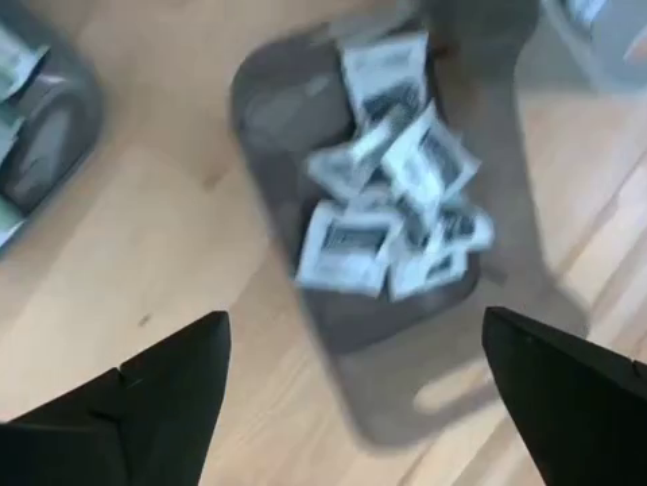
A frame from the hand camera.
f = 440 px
<question>Does the gap between the lens and pixel x=197, y=396 exceed 50 mm?</question>
<answer>Yes.</answer>
<question>Give me the range from the camera to pixel x=405, y=77. Answer in a sentence.</question>
<answer>It's 243 mm away.</answer>
<question>Compute the depth of pixel x=111, y=64 in camera coordinates. Answer in a sentence.</question>
<answer>It's roughly 211 mm from the lens.</answer>
<question>Find the distance between pixel x=405, y=77 and pixel x=340, y=150. Answer in a sentence.</question>
<answer>It comes to 57 mm.</answer>
